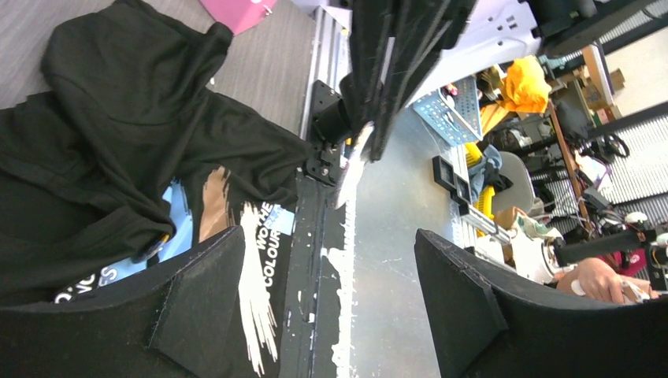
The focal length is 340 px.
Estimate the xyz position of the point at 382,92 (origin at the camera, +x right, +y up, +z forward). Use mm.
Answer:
(21, 43, 151)

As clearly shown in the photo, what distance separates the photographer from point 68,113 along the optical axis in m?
0.303

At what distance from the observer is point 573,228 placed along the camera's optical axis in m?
2.701

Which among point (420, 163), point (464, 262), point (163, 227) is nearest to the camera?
point (464, 262)

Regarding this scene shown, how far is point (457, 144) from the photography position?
949 millimetres

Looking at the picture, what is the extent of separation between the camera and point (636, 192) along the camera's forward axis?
3314 millimetres

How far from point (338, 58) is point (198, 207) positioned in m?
0.469

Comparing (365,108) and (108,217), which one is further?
(108,217)

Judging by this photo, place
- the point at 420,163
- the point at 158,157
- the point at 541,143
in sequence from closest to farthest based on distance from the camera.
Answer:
1. the point at 158,157
2. the point at 420,163
3. the point at 541,143

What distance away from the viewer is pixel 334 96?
63.4 cm

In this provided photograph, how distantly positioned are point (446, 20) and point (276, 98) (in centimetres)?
40.5

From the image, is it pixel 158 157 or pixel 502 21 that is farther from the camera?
pixel 502 21

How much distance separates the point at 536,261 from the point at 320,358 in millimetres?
774

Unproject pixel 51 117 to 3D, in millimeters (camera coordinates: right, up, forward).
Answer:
(-252, 65, 300)

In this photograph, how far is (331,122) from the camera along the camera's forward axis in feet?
1.788

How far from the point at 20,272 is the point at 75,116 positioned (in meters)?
0.139

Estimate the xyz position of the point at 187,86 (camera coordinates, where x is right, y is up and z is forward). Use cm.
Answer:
(-17.8, 12.6, 41.0)

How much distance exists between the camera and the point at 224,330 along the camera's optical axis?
123 mm

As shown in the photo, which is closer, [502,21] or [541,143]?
[502,21]

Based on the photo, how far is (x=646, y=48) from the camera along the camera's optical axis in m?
3.595

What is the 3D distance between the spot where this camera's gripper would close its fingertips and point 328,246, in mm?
369

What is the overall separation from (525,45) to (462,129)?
49.7 centimetres

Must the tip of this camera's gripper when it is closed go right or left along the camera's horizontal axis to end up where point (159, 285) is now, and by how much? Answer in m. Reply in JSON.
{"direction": "left", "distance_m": 0.039}

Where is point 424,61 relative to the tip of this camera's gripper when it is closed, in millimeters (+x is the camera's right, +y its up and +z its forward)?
(51, 87, 32)

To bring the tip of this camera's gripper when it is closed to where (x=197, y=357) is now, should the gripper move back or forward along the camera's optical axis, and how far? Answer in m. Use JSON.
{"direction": "back", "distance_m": 0.052}

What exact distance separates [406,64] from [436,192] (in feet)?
2.313

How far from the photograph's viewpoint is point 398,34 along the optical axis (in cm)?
14.1
